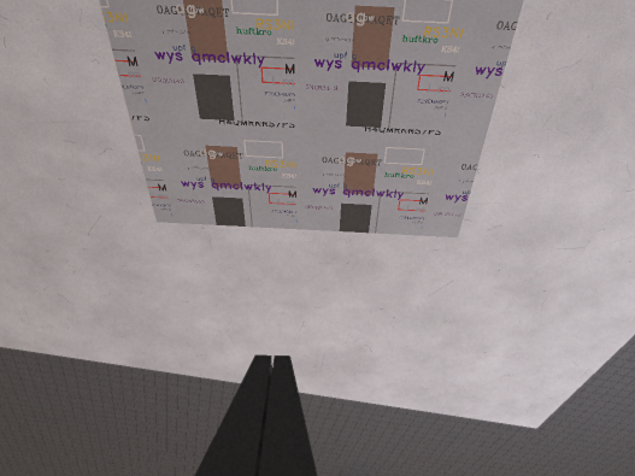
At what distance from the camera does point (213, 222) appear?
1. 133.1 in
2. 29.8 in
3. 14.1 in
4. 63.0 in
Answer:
3
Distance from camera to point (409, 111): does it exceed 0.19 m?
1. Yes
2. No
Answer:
1
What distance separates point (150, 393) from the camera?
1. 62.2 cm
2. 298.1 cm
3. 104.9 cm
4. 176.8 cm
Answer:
4
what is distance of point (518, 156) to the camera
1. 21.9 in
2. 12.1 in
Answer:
2
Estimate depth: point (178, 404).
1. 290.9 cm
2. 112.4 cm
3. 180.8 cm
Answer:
3
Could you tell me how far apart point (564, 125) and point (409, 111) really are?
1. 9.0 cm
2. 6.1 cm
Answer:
1
